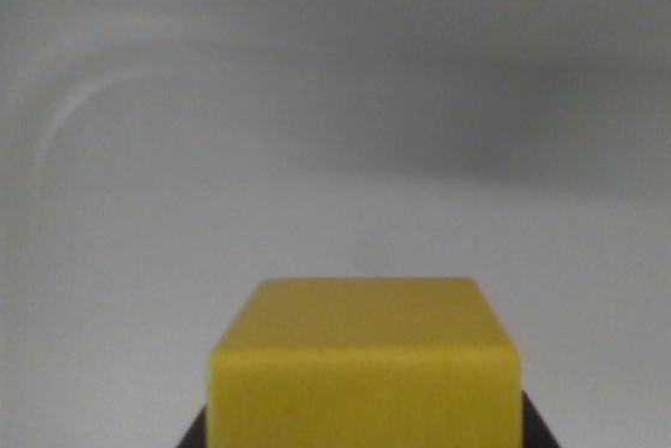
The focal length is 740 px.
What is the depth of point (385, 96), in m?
0.240
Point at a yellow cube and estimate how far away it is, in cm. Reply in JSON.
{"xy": [325, 362], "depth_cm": 10.0}
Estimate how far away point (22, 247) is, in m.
0.243
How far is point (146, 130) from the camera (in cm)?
24.0
